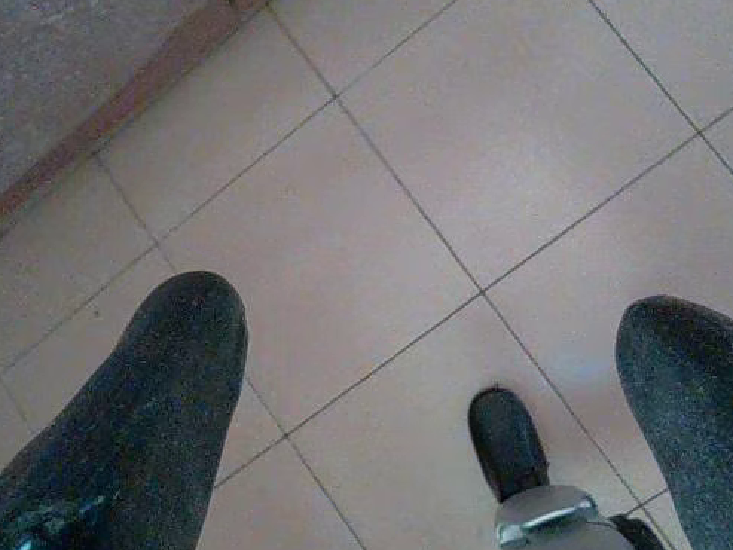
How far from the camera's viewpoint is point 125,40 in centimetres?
61.6

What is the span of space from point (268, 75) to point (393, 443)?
0.474 m

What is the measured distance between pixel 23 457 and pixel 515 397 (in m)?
0.647

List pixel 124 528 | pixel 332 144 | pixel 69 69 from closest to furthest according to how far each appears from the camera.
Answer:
1. pixel 124 528
2. pixel 69 69
3. pixel 332 144

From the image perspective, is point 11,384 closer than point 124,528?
No

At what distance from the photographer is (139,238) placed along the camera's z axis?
0.787m

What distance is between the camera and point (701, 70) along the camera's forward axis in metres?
0.636

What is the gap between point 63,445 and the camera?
63mm

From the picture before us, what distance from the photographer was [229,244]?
30.42 inches

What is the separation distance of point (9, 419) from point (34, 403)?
5.1 cm

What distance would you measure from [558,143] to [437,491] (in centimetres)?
41.7

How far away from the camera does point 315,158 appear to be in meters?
0.740

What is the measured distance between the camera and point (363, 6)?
73.4 cm

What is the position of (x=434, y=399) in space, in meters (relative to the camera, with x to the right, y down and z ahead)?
(0.079, 0.143, 0.689)

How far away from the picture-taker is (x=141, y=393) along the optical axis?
7.1cm

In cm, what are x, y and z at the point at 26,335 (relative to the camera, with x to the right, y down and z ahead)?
(-46.4, 8.3, 84.9)

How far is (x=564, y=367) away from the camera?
665 mm

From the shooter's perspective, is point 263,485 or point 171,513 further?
point 263,485

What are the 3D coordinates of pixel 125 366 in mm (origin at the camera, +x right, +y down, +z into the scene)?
(-29, 11, 75)

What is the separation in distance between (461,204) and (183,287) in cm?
62.3

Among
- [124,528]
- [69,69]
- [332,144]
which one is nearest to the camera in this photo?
[124,528]

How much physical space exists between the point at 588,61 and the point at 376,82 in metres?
0.242

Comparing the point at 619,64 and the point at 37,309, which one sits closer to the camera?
the point at 619,64
